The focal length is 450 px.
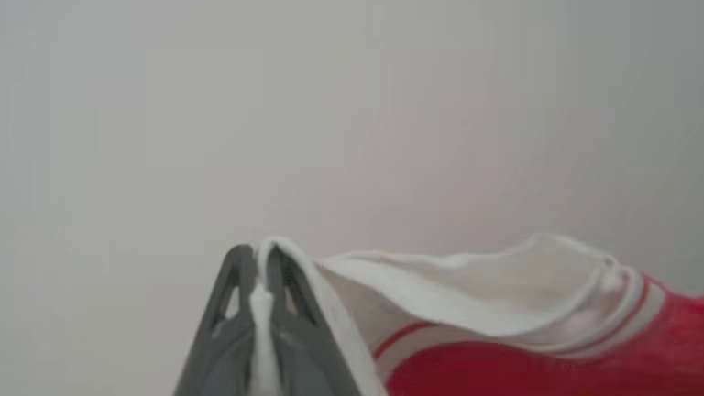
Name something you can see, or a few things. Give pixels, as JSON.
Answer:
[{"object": "white sleeve", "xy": [482, 285]}]

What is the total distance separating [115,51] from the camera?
0.906 ft

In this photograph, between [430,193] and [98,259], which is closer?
[98,259]

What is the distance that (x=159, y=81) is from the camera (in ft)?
0.94

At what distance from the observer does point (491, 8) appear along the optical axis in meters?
0.35

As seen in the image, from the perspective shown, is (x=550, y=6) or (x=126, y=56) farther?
(x=550, y=6)

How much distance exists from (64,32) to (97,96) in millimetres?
48

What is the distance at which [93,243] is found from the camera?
0.934ft

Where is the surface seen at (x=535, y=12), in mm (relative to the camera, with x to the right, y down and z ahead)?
(134, -139, 359)

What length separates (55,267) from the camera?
0.28 m

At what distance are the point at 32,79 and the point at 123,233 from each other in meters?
0.12

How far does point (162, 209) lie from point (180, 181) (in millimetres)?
23

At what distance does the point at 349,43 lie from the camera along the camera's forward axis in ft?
1.05

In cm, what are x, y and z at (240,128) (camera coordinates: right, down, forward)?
(-7.7, -4.9, 30.3)

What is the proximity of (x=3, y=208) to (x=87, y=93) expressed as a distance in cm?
9.7

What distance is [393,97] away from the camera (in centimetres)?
33.6

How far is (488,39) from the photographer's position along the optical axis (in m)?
0.35
